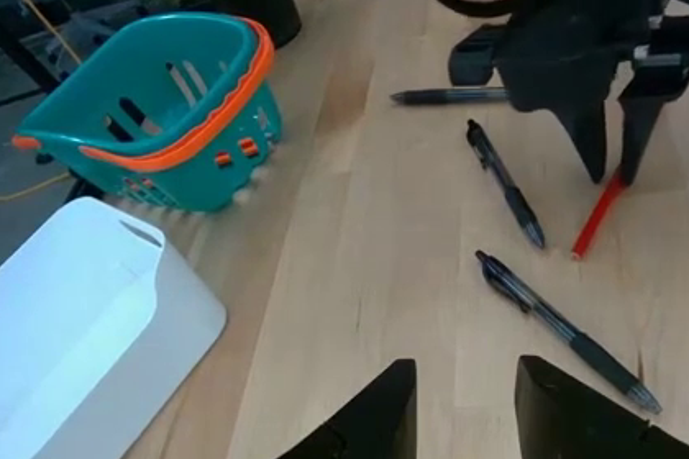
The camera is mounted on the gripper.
the black pen @ x=479, y=143 up/down offset (gripper frame) - up by 1 inch
left or right from the gripper to the black pen @ x=479, y=143 - right
the black pen @ x=479, y=143 ahead of fingertips along the gripper's axis - 12 inches
